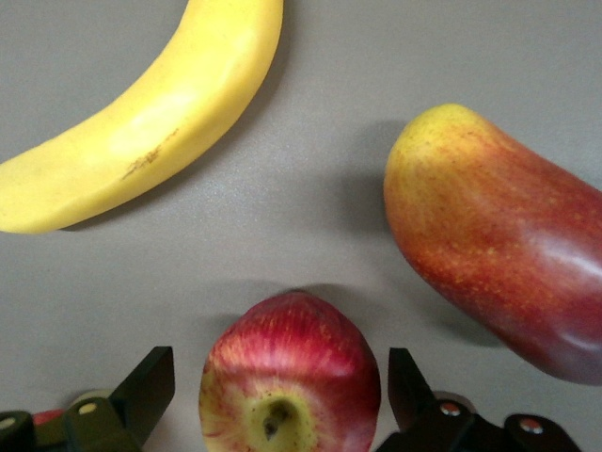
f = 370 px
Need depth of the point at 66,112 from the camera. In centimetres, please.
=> Looks like 19.0 cm.
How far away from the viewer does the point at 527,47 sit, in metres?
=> Estimated at 0.161 m.
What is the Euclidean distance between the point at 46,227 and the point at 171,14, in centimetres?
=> 11.9 cm or so.
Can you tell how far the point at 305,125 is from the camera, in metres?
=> 0.176 m.
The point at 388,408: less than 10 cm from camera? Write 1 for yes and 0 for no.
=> 0
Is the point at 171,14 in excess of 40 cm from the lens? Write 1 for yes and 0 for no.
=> 0
